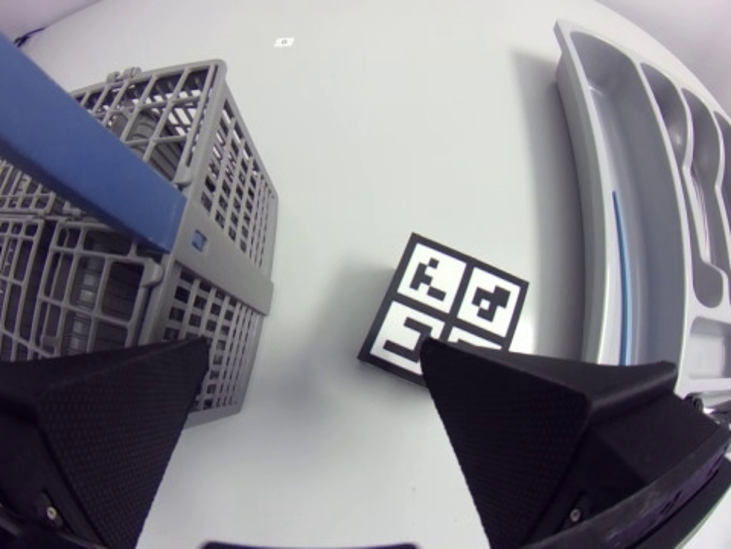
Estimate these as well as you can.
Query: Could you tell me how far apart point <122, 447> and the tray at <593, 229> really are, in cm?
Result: about 25.0 centimetres
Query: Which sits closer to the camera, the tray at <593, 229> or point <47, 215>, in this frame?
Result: point <47, 215>
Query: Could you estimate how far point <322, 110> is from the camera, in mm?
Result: about 246 millimetres
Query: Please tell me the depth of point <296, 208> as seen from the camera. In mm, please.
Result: about 223 millimetres
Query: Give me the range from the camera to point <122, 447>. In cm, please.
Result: about 4.7 centimetres
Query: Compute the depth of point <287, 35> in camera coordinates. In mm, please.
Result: about 275 millimetres
